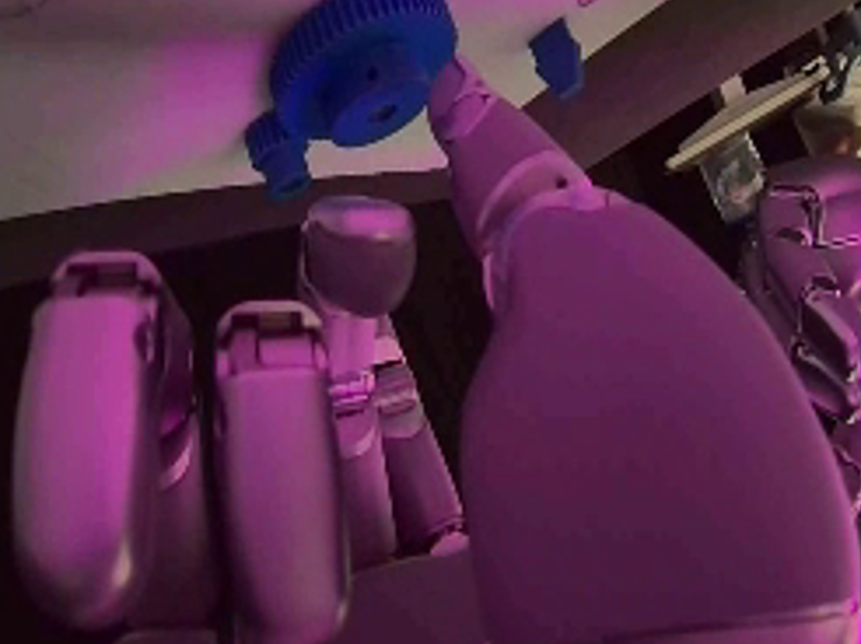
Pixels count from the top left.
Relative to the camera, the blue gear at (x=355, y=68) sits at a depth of 127 millimeters.
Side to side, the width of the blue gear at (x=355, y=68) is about 55 millimeters.
